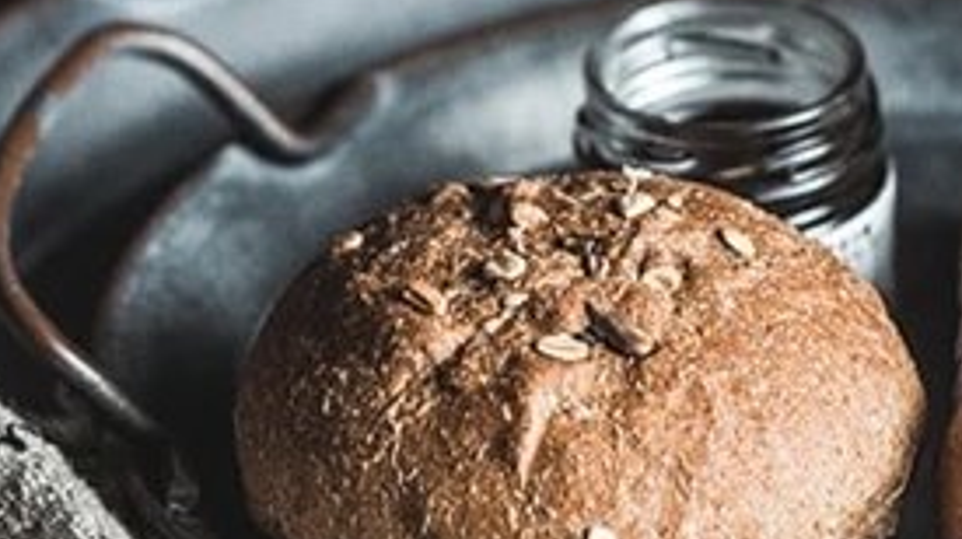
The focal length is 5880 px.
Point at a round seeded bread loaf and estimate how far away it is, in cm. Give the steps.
Position in the image: (578, 414)
Endpoints: (243, 393), (914, 435)
Apparent size = √((914 - 243)² + (435 - 393)²) = 672 px
True size ≈ 11.0 cm
Distance = focal length × true size / apparent size = 5880 × 11.0 / 672 = 96.2 cm
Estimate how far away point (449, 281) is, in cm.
97.8
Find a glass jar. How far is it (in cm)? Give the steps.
Position in the image: (750, 113)
Endpoints: (596, 40), (893, 190)
Apparent size = √((893 - 596)² + (190 - 40)²) = 333 px
True size ≈ 6.1 cm
Distance = focal length × true size / apparent size = 5880 × 6.1 / 333 = 107.7 cm
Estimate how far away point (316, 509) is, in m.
0.96
